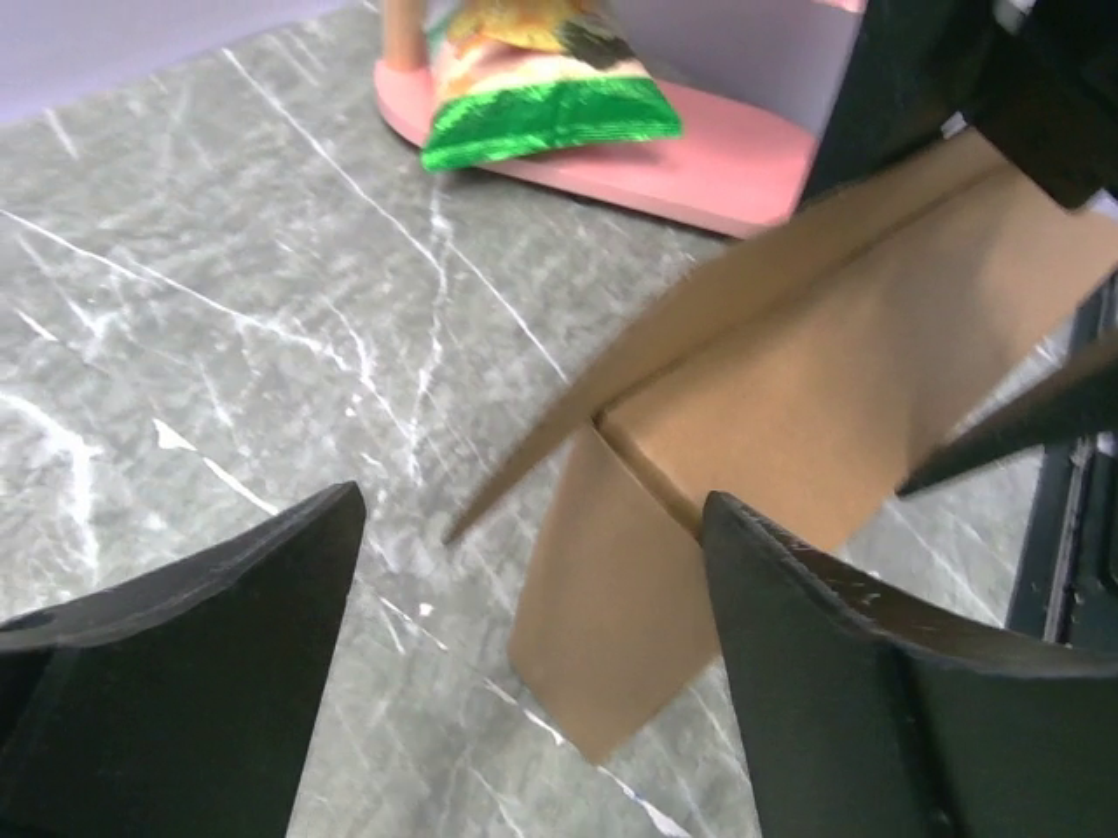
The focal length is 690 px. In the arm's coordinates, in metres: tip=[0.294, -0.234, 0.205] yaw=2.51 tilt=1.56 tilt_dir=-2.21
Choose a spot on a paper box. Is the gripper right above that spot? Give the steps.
Paper box: at (813, 358)
Going straight down, the gripper lands at: (478, 732)
Gap right in the picture ≈ 0.078 m
Gap up in the picture ≈ 0.054 m
Picture right, in the arm's axes = (cos(yaw), sin(yaw)) = (cos(2.51), sin(2.51)) = (-0.807, 0.590)
Picture up, in the arm's axes = (-sin(yaw), cos(yaw)) = (-0.590, -0.807)
Move = gap right × picture right + gap up × picture up = 0.078 × (-0.807, 0.590) + 0.054 × (-0.590, -0.807) = (-0.095, 0.002) m
Target = tip + move = (0.294, -0.234) + (-0.095, 0.002) = (0.199, -0.232) m
Distance to move = √((-0.095)² + 0.002²) = 0.095 m
Lined up (within 0.02 m)? 0.095 ≥ 0.02, so no
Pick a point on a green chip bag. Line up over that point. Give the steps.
Green chip bag: at (537, 77)
Going straight down, the gripper lands at: (478, 732)
Gap right in the picture ≈ 0.001 m
Gap up in the picture ≈ 0.385 m
Picture right, in the arm's axes = (cos(yaw), sin(yaw)) = (cos(2.51), sin(2.51)) = (-0.807, 0.590)
Picture up, in the arm's axes = (-sin(yaw), cos(yaw)) = (-0.590, -0.807)
Move = gap right × picture right + gap up × picture up = 0.001 × (-0.807, 0.590) + 0.385 × (-0.590, -0.807) = (-0.228, -0.310) m
Target = tip + move = (0.294, -0.234) + (-0.228, -0.310) = (0.066, -0.544) m
Distance to move = √((-0.228)² + (-0.310)²) = 0.385 m
Lined up already (within 0.02 m)? 0.385 ≥ 0.02, so no
